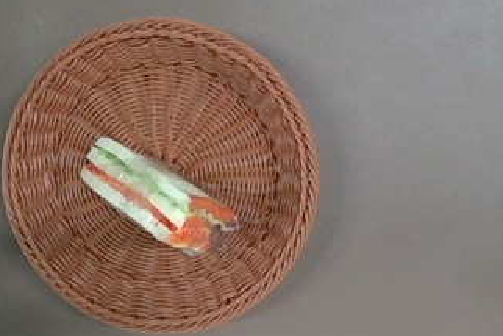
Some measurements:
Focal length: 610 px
> how wide is the round reddish-brown wicker basket, more than 20 centimetres? Return a boolean.
True
